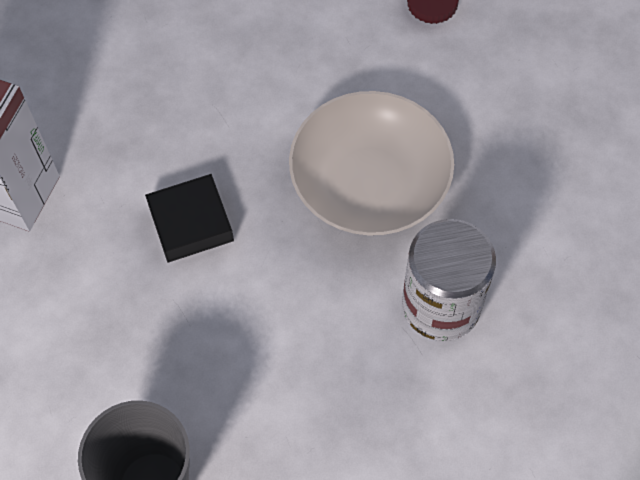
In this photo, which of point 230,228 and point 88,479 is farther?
point 230,228

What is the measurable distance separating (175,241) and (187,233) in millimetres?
14

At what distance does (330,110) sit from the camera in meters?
1.116

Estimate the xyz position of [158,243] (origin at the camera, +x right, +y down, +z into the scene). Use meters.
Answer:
(-0.155, 0.003, 1.087)

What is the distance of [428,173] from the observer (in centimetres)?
110.4

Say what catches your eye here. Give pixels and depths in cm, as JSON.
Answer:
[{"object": "box", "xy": [189, 218], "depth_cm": 107.0}, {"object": "bowl", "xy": [371, 163], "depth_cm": 111.8}]

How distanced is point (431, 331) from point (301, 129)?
0.776 ft

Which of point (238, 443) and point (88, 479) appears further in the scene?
point (238, 443)

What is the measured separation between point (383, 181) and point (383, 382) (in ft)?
0.669

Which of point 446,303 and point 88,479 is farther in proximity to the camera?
point 446,303

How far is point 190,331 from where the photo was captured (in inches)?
41.27

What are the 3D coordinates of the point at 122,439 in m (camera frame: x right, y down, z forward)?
(-0.165, 0.167, 0.950)

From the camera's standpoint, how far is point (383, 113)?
1.126 m

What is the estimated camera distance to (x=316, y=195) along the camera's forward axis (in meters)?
1.093

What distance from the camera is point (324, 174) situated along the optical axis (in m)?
1.112

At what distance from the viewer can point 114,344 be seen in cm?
104.3

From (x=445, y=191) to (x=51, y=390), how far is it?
15.99 inches

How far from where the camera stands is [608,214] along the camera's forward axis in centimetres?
109.6
